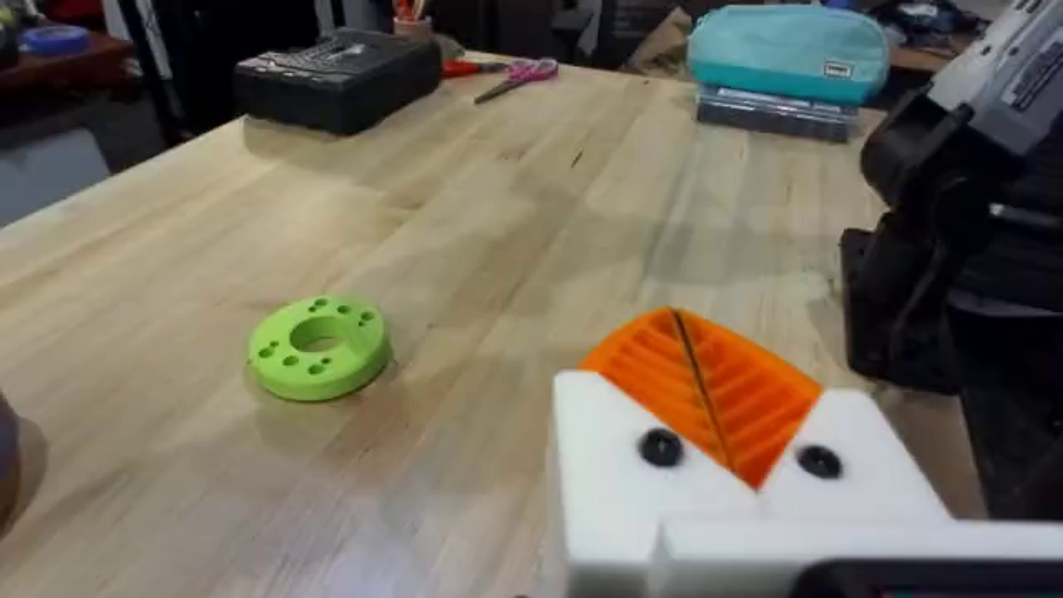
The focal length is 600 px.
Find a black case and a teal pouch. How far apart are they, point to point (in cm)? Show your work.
Black case: at (329, 88), depth ≈ 68.6 cm
Teal pouch: at (799, 50), depth ≈ 72.8 cm
Gap in the image plane ≈ 55.5 cm
Depth gap = 72.8 - 68.6 = 4.2 cm
Distance = √(gap in the image plane² + depth gap²) = √(55.5² + 4.2²) = 55.7 cm
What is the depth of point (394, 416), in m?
0.373
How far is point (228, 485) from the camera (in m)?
0.330
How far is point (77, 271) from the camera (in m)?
0.484
